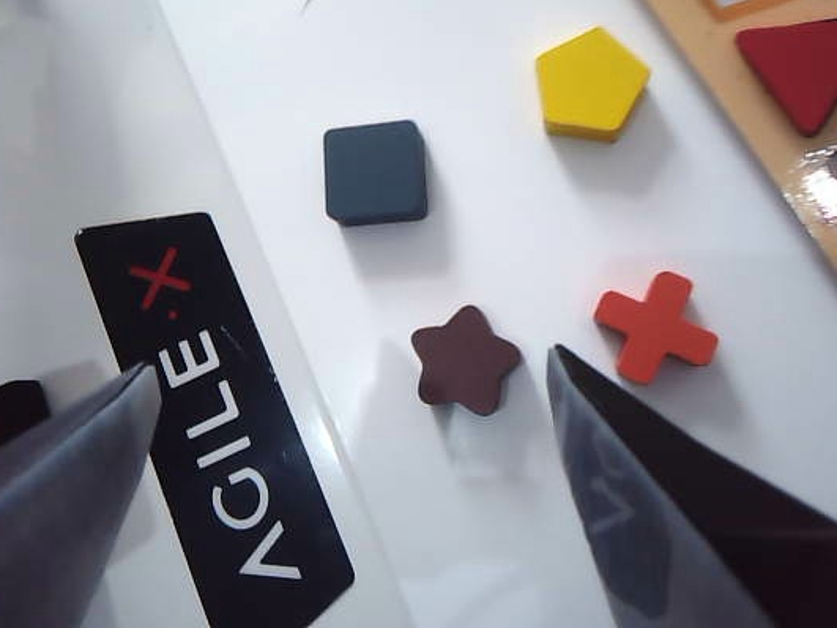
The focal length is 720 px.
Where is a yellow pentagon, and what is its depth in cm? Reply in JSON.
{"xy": [591, 82], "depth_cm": 22.5}
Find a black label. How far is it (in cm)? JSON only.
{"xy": [262, 545], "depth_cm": 28.0}
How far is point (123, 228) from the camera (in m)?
0.316
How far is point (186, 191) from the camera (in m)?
0.314
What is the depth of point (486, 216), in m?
0.238
